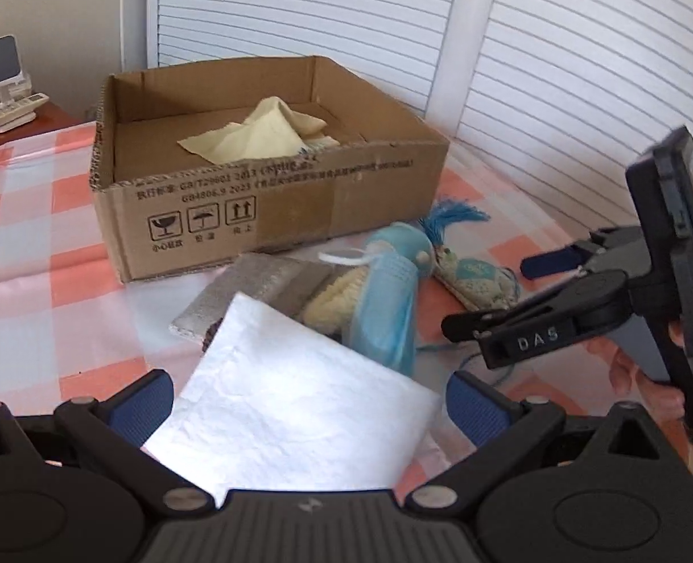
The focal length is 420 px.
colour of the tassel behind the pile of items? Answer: Blue
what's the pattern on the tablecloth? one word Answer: Checkered
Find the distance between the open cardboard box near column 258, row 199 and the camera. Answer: 26 cm.
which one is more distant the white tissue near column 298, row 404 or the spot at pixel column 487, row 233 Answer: The spot at pixel column 487, row 233.
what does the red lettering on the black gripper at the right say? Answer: The lettering isn't red, it's white or light grey and reads DAS.
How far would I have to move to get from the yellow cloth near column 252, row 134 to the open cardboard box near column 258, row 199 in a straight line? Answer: 11 cm.
